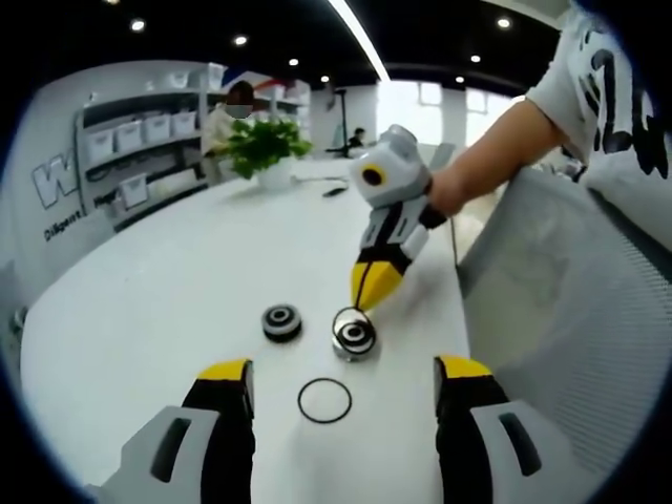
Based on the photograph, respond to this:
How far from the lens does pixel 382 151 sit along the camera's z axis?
209mm

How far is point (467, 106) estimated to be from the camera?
11.120 feet

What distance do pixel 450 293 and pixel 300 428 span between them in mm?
236

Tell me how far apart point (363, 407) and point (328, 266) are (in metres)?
0.217

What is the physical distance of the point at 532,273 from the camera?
6.87 inches

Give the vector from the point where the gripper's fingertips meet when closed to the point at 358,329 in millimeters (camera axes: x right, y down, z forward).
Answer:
(12, 6, 86)

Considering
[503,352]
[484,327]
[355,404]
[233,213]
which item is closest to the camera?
[355,404]

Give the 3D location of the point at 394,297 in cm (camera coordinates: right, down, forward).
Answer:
(6.5, 4.6, 26.8)

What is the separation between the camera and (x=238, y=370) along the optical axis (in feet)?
0.293

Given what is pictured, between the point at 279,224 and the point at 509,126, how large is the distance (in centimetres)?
48.1

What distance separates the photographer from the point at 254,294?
0.916 feet

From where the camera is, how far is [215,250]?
0.398 m

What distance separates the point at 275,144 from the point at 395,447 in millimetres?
849

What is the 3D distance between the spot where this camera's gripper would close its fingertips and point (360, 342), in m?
0.076

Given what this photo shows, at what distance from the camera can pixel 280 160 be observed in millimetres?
766

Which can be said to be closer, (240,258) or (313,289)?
(313,289)

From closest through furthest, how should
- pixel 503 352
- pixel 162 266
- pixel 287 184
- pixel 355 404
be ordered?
pixel 355 404 → pixel 503 352 → pixel 162 266 → pixel 287 184

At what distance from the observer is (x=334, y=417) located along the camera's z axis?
0.144 meters

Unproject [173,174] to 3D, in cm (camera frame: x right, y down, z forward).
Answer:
(-184.7, -93.8, 183.0)

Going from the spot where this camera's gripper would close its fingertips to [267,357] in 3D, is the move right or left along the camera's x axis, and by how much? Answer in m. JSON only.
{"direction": "left", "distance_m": 0.075}

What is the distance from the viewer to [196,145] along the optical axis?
6.951ft

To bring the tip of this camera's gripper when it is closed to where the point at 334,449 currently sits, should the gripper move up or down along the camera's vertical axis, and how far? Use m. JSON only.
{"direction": "down", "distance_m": 0.079}

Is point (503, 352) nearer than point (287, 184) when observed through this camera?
Yes

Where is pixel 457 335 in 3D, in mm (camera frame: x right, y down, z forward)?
(123, 81, 207)

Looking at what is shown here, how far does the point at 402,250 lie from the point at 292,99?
434.9 cm

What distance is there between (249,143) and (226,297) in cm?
64.6

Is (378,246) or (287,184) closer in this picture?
(378,246)
